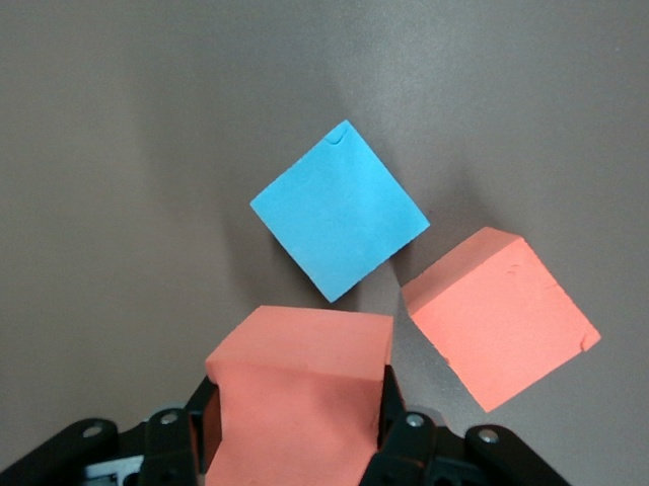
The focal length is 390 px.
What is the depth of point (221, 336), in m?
0.255
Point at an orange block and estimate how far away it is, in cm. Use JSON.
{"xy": [300, 395], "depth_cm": 12.7}
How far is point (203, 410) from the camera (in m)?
0.122
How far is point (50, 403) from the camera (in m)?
0.274
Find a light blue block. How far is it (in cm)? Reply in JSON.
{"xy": [340, 211], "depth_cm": 17.8}
